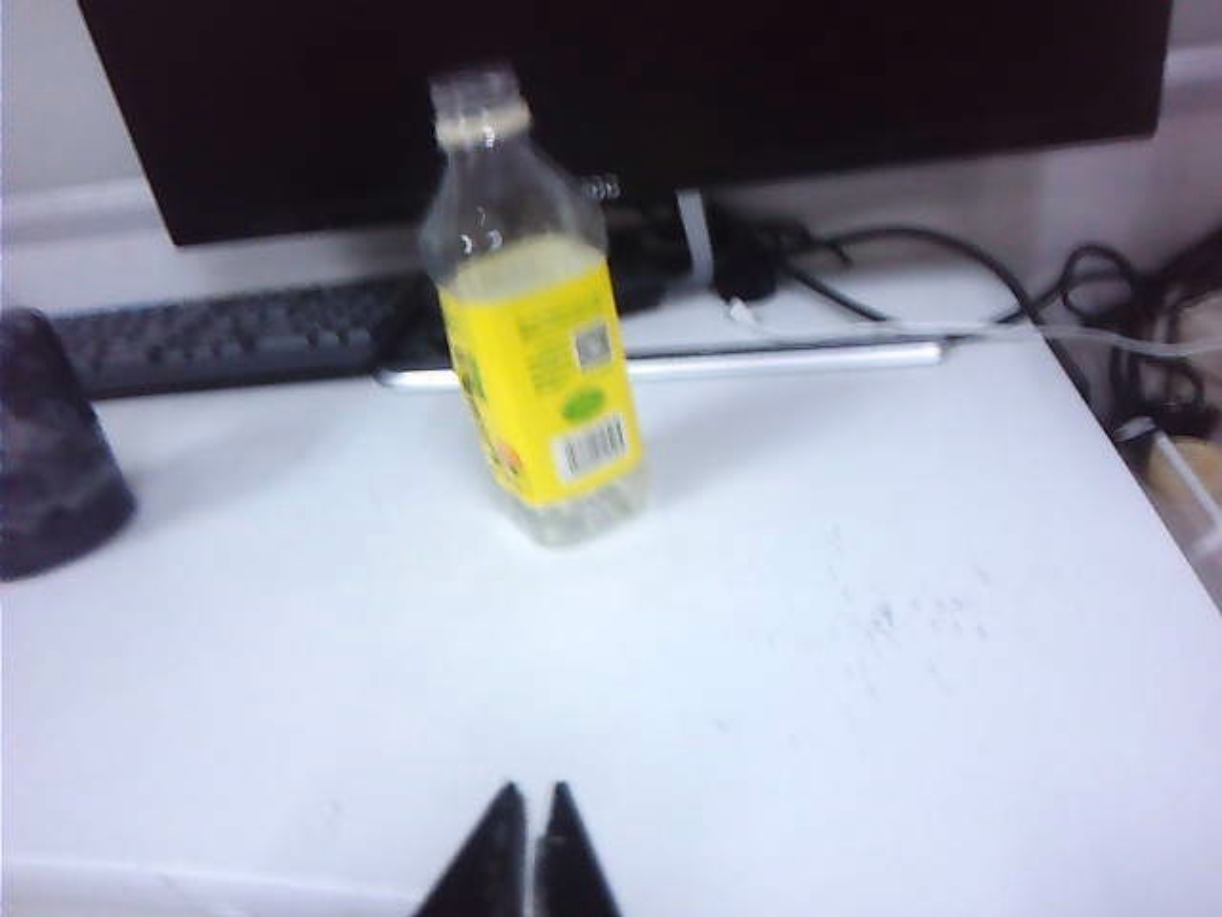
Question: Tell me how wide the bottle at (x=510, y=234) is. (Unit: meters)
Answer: 0.060

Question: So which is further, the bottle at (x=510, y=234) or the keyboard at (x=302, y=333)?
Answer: keyboard

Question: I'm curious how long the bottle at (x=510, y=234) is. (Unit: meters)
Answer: 0.170

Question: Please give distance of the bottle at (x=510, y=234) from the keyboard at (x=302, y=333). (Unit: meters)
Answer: 0.283

